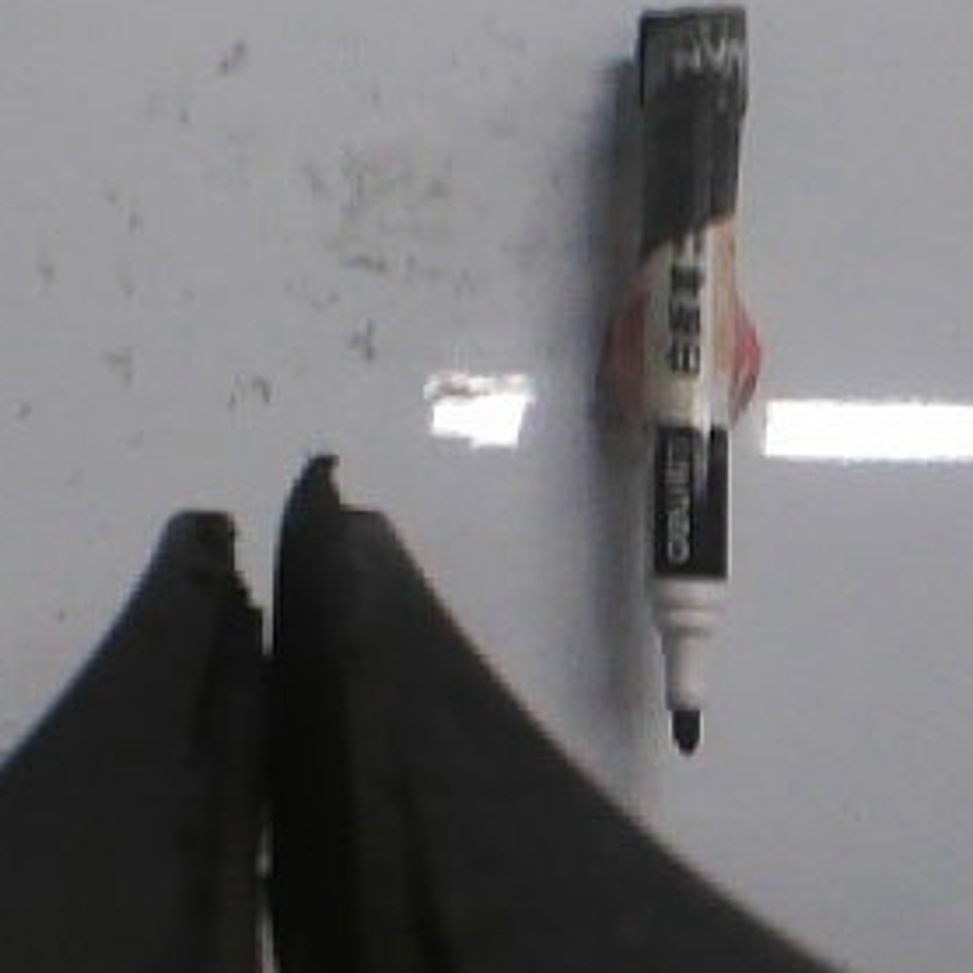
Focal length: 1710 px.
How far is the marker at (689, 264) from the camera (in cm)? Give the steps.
Actual size ≈ 12.3 cm
Edges: (679, 12), (706, 656)
Apparent size = √((706 - 679)² + (656 - 12)²) = 645 px
Distance = focal length × actual size / apparent size = 1710 × 12.3 / 645 = 32.6 cm
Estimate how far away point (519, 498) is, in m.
0.35
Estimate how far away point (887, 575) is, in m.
0.35
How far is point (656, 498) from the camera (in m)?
0.33
